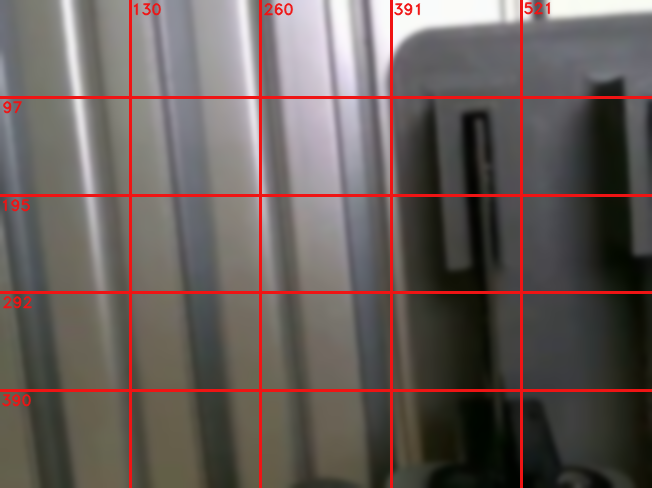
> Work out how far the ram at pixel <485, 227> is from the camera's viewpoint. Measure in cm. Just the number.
14
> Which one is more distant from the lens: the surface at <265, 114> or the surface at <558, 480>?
surface at <265, 114>
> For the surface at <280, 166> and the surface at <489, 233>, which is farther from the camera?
surface at <280, 166>
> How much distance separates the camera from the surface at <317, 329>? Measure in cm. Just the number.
19
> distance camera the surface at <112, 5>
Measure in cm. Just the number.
18
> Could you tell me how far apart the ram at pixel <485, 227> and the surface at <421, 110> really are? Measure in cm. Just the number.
4
